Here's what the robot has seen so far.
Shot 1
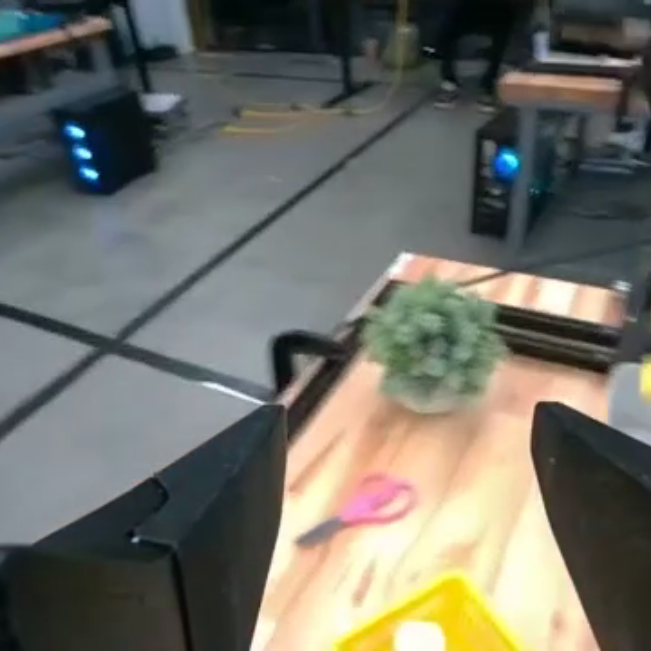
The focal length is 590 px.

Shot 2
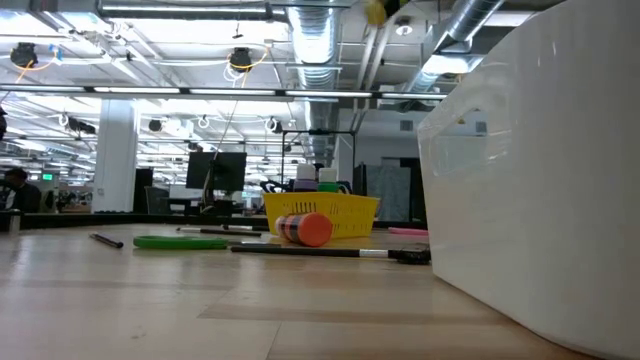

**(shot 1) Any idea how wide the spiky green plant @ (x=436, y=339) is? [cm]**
around 13.8 centimetres

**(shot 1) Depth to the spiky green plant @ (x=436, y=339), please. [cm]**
around 57.6 centimetres

